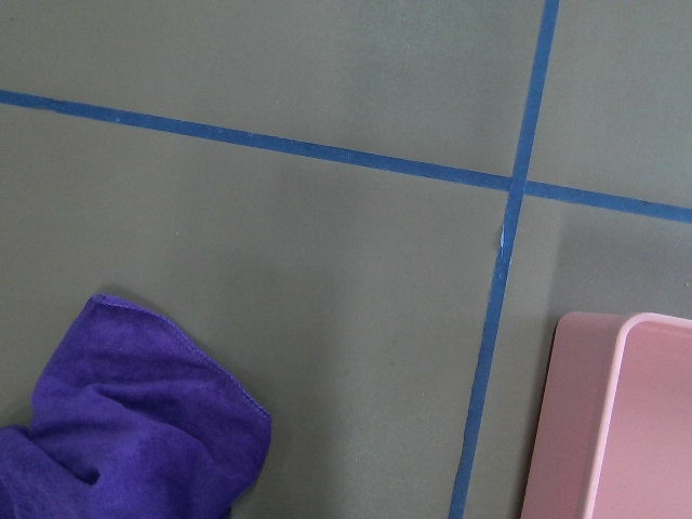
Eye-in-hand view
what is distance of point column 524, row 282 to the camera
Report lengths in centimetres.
34.9cm.
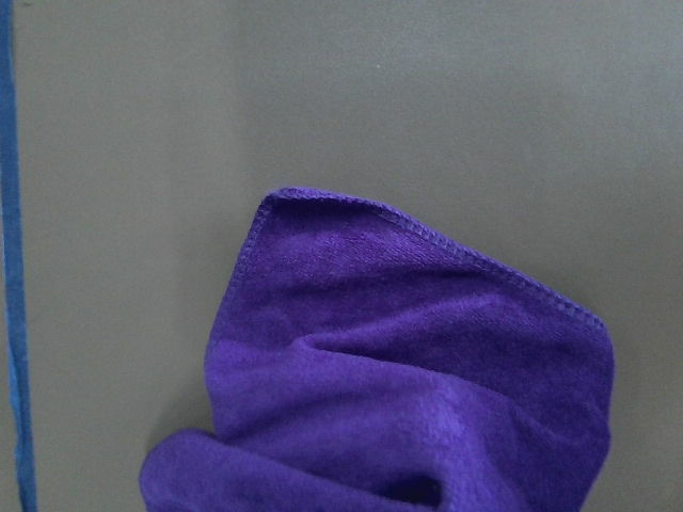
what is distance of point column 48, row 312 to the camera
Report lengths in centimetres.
23.2cm.
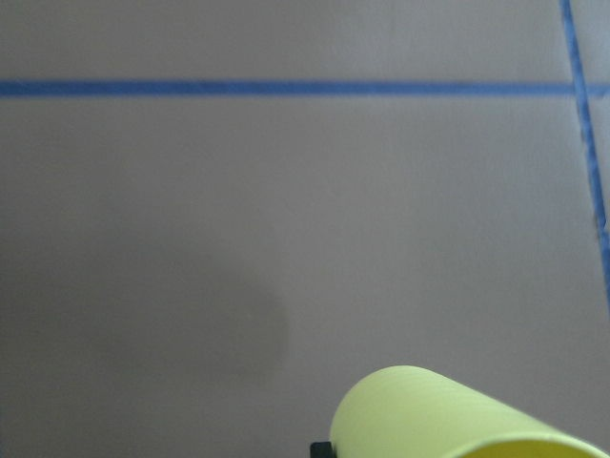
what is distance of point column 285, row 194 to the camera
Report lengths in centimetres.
27.1cm.
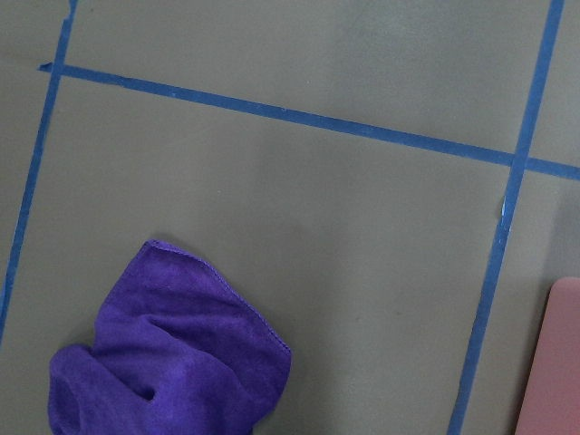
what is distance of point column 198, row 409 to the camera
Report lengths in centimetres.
30.0cm.
